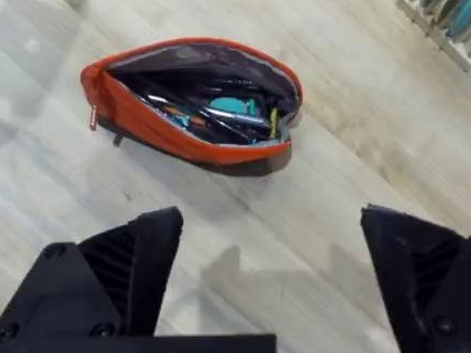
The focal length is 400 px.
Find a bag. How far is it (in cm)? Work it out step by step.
Location: (190, 141)
Endpoints: (174, 156), (207, 38)
Apparent size = sqrt((207 - 174)^2 + (156 - 38)^2) = 123 px
Physical size ≈ 12.4 cm
Depth = focal length * physical size / apparent size = 400 * 12.4 / 123 = 40.3 cm
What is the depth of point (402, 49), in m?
0.500
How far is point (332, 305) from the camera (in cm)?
44.5
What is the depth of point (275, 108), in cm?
45.1
